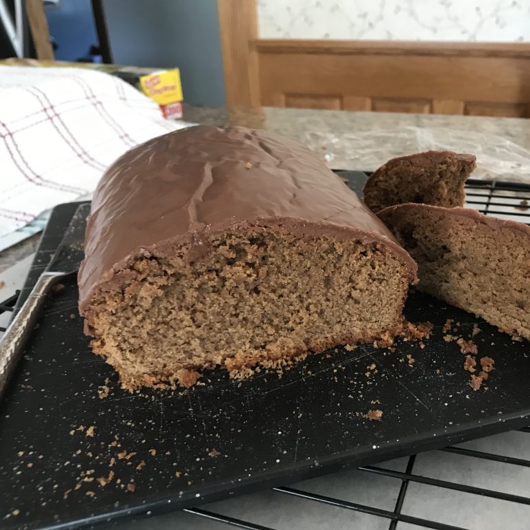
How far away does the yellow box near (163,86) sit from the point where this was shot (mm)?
650 millimeters

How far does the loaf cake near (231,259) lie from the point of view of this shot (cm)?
31.1 centimeters

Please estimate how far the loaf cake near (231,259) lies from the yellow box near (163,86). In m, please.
0.384 meters

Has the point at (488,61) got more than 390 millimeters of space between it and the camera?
Yes

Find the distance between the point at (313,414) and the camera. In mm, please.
300 millimeters

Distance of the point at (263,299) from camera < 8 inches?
No

